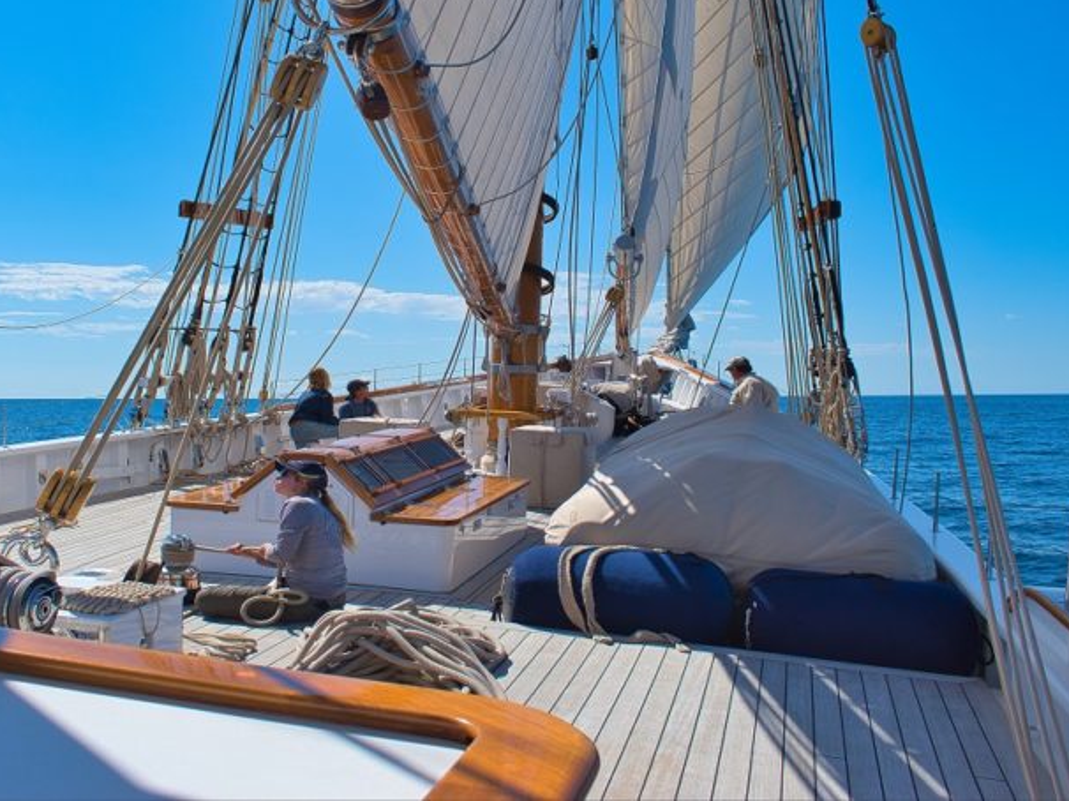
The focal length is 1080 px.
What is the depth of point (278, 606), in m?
4.88
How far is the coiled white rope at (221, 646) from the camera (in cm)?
435.2
